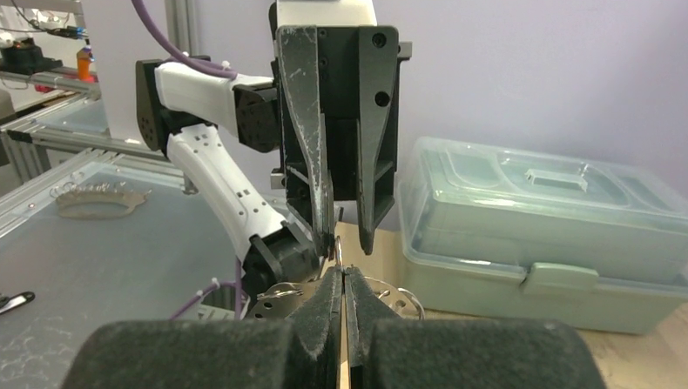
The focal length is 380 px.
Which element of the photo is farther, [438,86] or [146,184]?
[146,184]

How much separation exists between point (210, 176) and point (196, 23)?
0.313 metres

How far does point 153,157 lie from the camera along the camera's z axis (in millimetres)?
890

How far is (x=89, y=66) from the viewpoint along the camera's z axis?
128.3 centimetres

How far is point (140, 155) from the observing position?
35.82 inches

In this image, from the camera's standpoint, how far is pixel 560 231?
49.0 centimetres

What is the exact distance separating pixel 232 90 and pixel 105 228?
1.467 ft

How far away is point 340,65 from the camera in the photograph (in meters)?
0.206

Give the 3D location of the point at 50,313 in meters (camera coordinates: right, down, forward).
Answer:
(-0.388, 0.157, 0.499)

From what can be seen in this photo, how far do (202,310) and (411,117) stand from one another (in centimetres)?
45.6

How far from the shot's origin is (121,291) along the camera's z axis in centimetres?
54.3

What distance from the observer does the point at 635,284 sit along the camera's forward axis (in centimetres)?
51.5

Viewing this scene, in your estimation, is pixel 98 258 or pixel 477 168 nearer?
pixel 477 168

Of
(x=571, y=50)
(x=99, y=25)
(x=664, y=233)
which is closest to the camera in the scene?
(x=664, y=233)

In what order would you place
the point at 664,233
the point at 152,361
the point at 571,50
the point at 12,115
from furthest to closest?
1. the point at 12,115
2. the point at 571,50
3. the point at 664,233
4. the point at 152,361

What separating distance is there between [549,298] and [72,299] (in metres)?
0.670

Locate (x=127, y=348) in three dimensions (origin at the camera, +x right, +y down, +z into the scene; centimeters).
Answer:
(-1.9, 1.3, 3.3)

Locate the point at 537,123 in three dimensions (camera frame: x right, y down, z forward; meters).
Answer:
(0.330, -0.122, 0.636)

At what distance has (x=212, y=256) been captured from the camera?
0.625 metres

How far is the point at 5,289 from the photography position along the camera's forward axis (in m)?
0.523

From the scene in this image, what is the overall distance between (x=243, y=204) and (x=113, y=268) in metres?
0.268

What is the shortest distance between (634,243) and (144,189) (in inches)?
32.76
